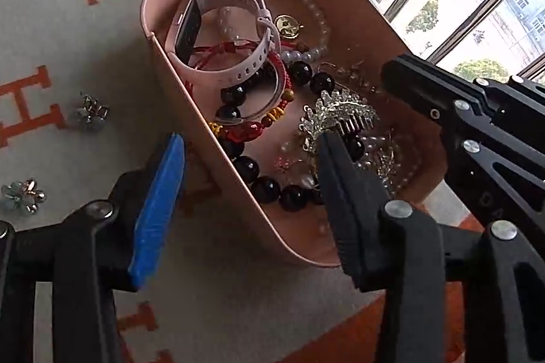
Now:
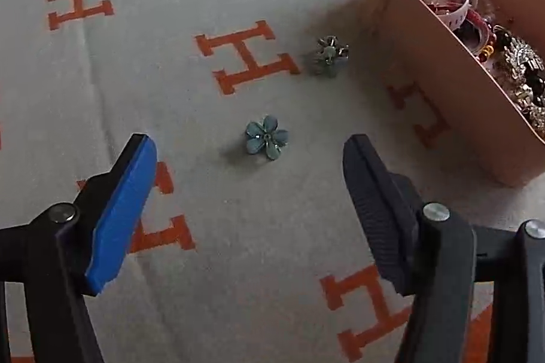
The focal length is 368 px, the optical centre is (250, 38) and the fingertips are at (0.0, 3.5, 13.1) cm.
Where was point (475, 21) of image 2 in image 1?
[276, 65]
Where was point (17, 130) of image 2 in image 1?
out of view
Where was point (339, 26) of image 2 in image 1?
[116, 72]
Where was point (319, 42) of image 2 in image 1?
[82, 95]
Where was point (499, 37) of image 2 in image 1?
[314, 83]
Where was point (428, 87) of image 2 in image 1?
[196, 148]
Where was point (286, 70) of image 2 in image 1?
[54, 123]
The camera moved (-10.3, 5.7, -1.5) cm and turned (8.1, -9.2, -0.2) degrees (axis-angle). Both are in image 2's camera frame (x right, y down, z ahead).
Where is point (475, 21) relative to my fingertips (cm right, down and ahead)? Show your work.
Same point in image 1: (276, 65)
Lens distortion: too large to triangulate
Depth by eye ~ 21.4 cm
Right of the camera ~ 15.1 cm
Down from the camera ~ -1.1 cm
Offset = (right, down, depth) - fingertips = (15.1, -1.1, 21.4) - (0.0, 3.5, 13.1) = (15.1, -4.6, 8.3) cm
Between the fingers? no
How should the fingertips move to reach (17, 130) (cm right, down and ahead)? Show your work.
Same point in image 1: out of view, so can't triangulate
Depth by eye ~ 16.6 cm
Right of the camera ~ -12.6 cm
Down from the camera ~ 5.0 cm
Offset = (right, down, depth) - fingertips = (-12.6, 5.0, 16.6) - (0.0, 3.5, 13.1) = (-12.6, 1.5, 3.5) cm
Between the fingers? no
